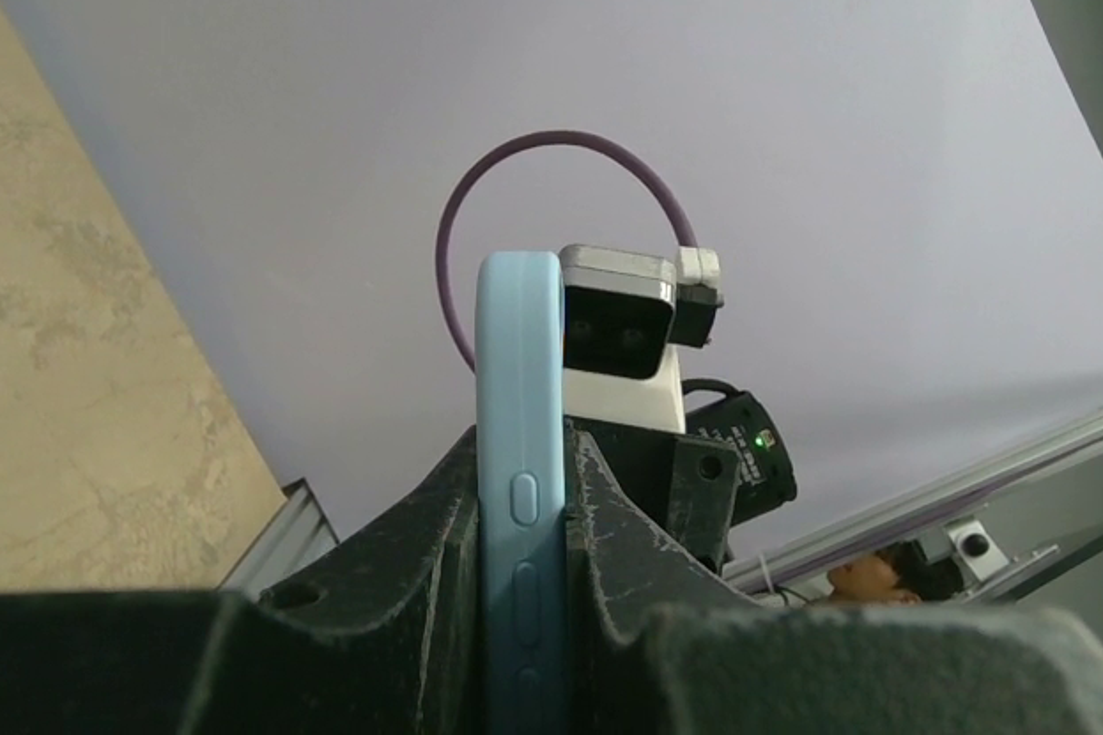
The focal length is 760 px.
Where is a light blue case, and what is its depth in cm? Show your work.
Pixel: (519, 291)
Edges: (479, 493), (564, 492)
Size in pixels = √((564 - 479)² + (493 - 492)²) = 85 px
Real size ≈ 1.2 cm
Distance from the camera = focal length × real size / size in pixels = 760 × 1.2 / 85 = 10.7 cm
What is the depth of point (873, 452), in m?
0.81
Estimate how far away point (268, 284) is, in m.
0.78
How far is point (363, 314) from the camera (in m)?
0.79
